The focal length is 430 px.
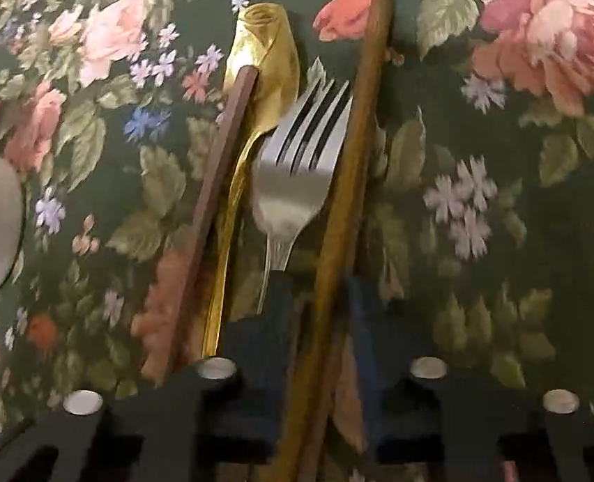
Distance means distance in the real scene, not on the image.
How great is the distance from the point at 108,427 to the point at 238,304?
8.0cm

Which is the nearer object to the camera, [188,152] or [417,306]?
[417,306]

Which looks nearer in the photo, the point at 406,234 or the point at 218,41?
the point at 406,234

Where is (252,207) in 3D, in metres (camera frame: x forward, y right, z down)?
(0.146, -0.015, -0.011)

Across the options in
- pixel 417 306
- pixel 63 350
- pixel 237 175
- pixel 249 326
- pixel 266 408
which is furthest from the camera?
pixel 63 350

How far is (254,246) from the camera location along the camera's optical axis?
0.485 ft

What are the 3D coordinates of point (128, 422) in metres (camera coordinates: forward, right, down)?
(0.072, -0.031, 0.035)

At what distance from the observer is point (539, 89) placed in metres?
0.11

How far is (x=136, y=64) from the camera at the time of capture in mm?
185

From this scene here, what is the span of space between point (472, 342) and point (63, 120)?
0.21 meters

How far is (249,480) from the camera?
0.452 ft

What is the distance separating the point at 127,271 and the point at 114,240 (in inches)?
0.63

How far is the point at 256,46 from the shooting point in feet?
0.46

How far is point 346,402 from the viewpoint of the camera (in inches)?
5.02

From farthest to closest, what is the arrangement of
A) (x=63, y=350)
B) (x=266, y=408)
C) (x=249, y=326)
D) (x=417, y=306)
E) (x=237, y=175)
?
(x=63, y=350) → (x=237, y=175) → (x=417, y=306) → (x=249, y=326) → (x=266, y=408)

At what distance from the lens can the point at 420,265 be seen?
121 millimetres

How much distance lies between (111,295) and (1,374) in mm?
115

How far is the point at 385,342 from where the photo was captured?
9.2cm

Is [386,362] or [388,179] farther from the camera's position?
[388,179]

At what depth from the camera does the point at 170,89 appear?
17.4cm

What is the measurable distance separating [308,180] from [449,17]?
77mm

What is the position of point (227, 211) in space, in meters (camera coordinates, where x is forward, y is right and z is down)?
(0.152, -0.025, -0.010)

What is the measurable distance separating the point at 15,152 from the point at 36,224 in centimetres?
5.9
